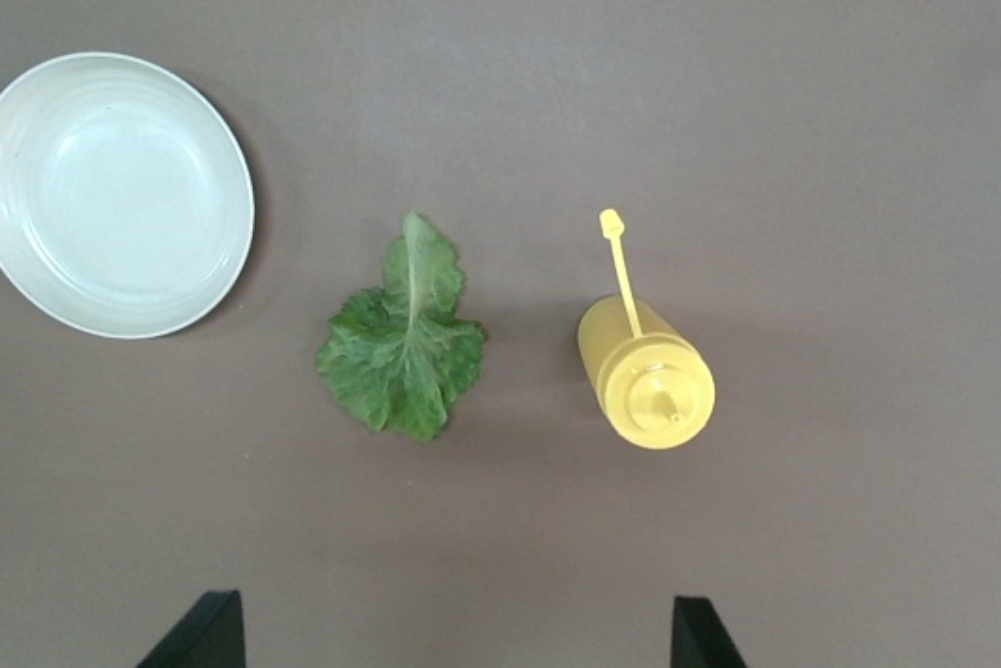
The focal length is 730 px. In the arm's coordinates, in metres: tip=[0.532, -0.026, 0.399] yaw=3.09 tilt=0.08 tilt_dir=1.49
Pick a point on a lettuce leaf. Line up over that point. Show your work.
Lettuce leaf: pixel (400, 336)
Spot straight below the gripper: (495, 321)
Offset right in the image ~ -0.070 m
Offset up in the image ~ -0.008 m
Image right, in the arm's axes = (cos(yaw), sin(yaw)) = (cos(3.09), sin(3.09)) = (-0.999, 0.052)
Image up, in the arm's axes = (-sin(yaw), cos(yaw)) = (-0.052, -0.999)
Move = offset right * image right + offset up * image up = -0.070 * (-0.999, 0.052) + (-0.008) * (-0.052, -0.999) = (0.070, 0.004) m
Goal = tip + move = (0.532, -0.026) + (0.070, 0.004) = (0.602, -0.022) m
Length of the move = sqrt(0.070**2 + 0.004**2) = 0.070 m
Lined up before the move (within 0.02 m)? 0.070 >= 0.02, so no
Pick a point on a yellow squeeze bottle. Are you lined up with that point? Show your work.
Yellow squeeze bottle: pixel (645, 384)
Spot straight below the gripper: (495, 321)
Offset right in the image ~ 0.084 m
Offset up in the image ~ -0.007 m
Image right, in the arm's axes = (cos(yaw), sin(yaw)) = (cos(3.09), sin(3.09)) = (-0.999, 0.052)
Image up, in the arm's axes = (-sin(yaw), cos(yaw)) = (-0.052, -0.999)
Move = offset right * image right + offset up * image up = 0.084 * (-0.999, 0.052) + (-0.007) * (-0.052, -0.999) = (-0.084, 0.011) m
Goal = tip + move = (0.532, -0.026) + (-0.084, 0.011) = (0.448, -0.015) m
Length of the move = sqrt((-0.084)**2 + 0.011**2) = 0.085 m
Lined up (within 0.02 m)? 0.085 >= 0.02, so no
